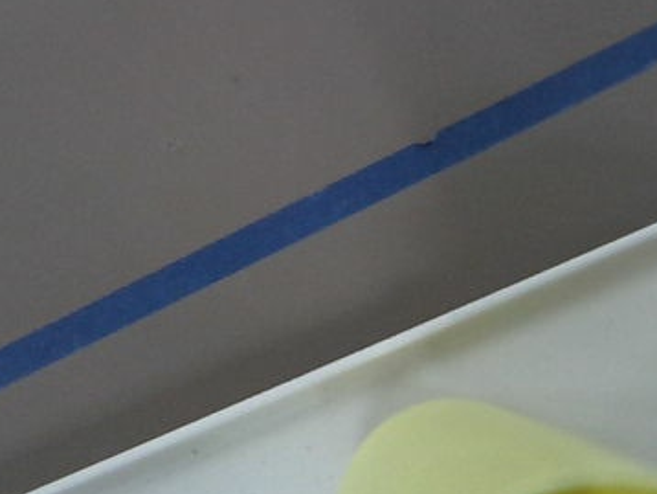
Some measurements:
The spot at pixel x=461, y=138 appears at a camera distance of 226 mm.
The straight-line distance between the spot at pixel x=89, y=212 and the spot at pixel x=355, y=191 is 72 mm.
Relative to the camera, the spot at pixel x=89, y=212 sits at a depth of 228 mm.
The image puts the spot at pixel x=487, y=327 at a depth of 222 mm.
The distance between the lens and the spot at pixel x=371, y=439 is 223 mm.
